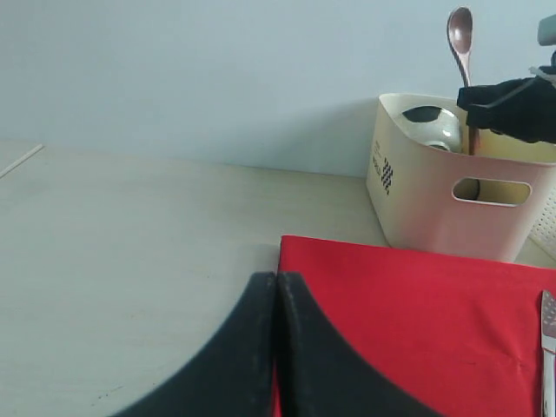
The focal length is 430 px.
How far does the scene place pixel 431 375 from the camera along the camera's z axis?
0.352 meters

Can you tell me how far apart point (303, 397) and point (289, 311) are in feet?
0.099

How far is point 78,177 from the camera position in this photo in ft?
1.988

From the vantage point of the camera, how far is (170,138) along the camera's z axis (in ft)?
2.221

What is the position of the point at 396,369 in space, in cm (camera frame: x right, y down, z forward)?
(9.9, 14.8, 35.4)

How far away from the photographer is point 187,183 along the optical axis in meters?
0.622

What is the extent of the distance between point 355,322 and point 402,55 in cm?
39.1

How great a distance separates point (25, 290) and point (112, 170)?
264 millimetres

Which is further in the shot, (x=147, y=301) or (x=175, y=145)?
(x=175, y=145)

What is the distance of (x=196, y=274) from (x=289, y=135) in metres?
0.302

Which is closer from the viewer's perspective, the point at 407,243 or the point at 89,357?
the point at 89,357

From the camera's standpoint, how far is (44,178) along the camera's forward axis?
59.4cm

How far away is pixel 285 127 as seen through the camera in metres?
0.664

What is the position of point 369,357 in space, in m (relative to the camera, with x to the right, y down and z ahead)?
(0.078, 0.141, 0.361)

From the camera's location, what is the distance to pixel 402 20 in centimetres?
58.5

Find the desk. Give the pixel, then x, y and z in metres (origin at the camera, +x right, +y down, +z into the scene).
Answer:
(131, 225), at (-0.173, 0.043, 0.513)

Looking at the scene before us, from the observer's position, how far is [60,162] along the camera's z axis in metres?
0.641

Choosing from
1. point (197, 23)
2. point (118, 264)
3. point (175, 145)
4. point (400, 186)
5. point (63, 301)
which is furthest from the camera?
point (175, 145)
